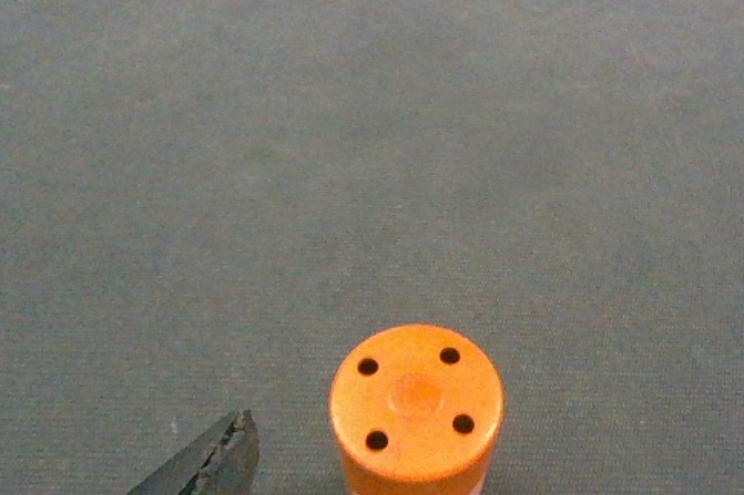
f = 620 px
Query: does the cap at (414, 439) fall within 10 centimeters of gripper tips
Yes or no?
Result: Yes
